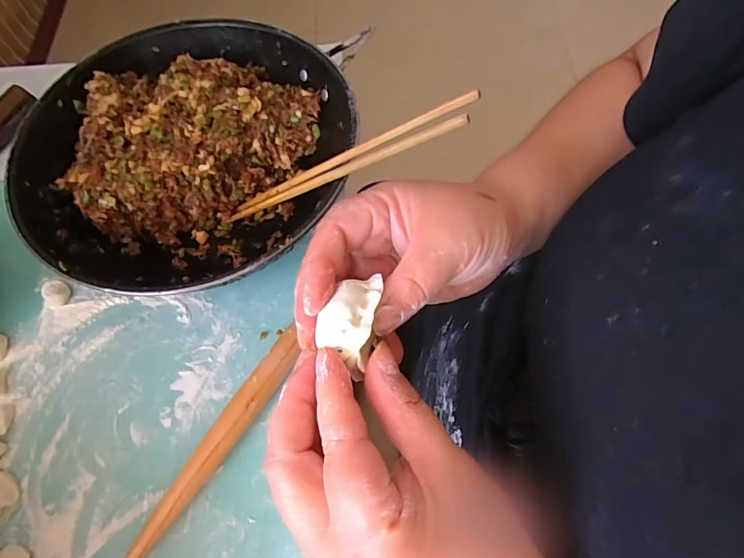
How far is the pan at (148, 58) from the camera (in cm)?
42.4
